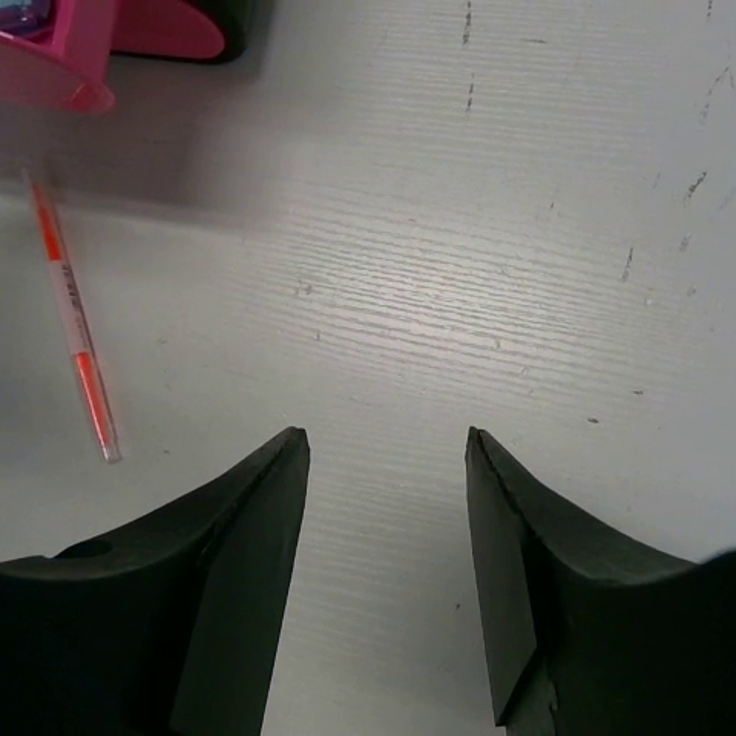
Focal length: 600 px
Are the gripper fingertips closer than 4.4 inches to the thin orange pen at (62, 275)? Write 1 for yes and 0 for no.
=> 0
